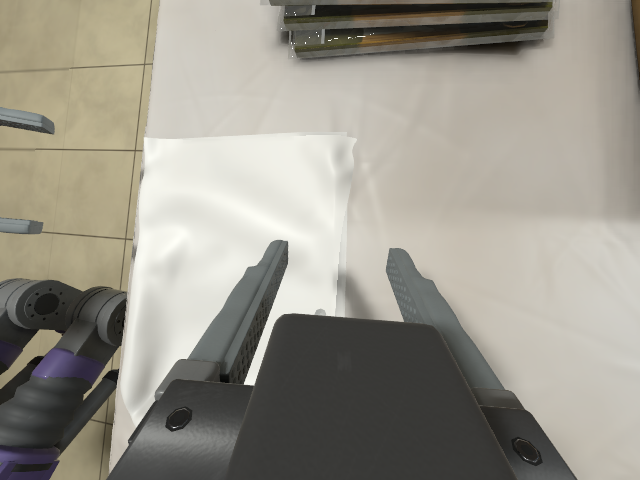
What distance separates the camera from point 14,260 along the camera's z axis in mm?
1032

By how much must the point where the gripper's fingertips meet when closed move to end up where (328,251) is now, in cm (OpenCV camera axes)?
(-0.3, 0.1, 9.3)

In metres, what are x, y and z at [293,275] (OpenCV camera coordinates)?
(-0.028, 0.037, 0.271)

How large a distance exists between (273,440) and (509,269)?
27.8 centimetres

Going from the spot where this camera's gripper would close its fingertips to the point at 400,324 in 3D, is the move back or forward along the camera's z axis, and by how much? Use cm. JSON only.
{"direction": "back", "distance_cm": 12.0}

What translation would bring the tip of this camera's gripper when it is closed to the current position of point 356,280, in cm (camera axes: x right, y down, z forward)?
(2.6, 3.1, 9.5)

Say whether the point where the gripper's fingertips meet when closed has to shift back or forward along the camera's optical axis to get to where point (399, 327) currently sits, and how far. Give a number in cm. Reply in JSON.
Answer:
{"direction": "back", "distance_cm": 12.1}

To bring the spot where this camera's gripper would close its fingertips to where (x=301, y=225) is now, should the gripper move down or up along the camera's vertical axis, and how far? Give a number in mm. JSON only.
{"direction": "up", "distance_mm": 25}

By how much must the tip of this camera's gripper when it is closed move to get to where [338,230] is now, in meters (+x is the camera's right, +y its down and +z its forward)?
(0.008, -0.020, 0.096)

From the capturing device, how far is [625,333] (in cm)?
22.3

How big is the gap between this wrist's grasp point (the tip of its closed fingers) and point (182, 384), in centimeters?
12.0

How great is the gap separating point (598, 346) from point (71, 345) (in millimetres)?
692

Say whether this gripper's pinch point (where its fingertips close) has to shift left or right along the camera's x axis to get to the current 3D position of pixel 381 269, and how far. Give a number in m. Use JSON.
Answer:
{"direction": "right", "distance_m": 0.050}

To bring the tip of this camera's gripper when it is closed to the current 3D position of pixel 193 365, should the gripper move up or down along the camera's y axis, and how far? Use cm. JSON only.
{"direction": "down", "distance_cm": 2.4}

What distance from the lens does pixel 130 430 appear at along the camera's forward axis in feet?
0.97

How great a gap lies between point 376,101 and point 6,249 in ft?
5.05

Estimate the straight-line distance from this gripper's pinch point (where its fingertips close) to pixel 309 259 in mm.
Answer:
97

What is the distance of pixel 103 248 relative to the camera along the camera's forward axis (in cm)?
96.5

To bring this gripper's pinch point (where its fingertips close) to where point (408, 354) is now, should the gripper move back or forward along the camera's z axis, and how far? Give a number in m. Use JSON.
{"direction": "back", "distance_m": 0.127}

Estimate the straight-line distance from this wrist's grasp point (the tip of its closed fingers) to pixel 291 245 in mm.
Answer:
105
